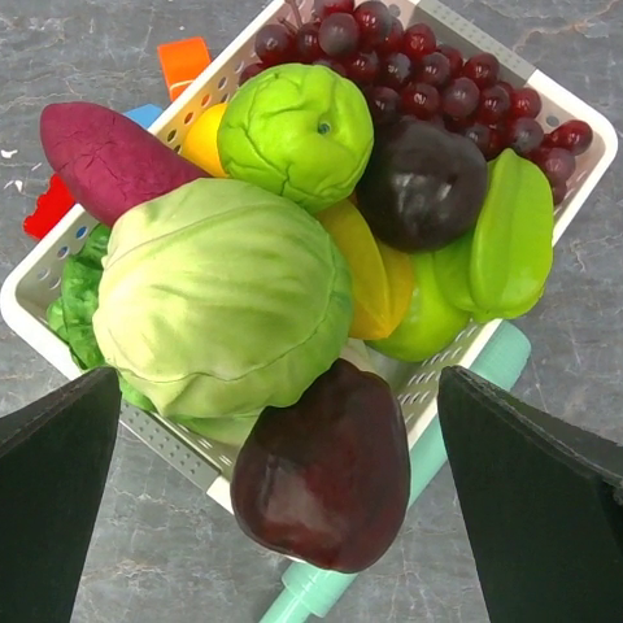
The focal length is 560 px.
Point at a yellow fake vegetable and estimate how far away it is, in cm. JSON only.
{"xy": [380, 266], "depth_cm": 25.2}
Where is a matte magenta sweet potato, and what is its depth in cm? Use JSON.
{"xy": [116, 168], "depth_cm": 25.0}
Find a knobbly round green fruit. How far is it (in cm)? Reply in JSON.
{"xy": [296, 130], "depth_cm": 22.3}
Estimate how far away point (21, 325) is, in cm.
27.4
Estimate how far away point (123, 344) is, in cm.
19.3
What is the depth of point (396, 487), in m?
0.223
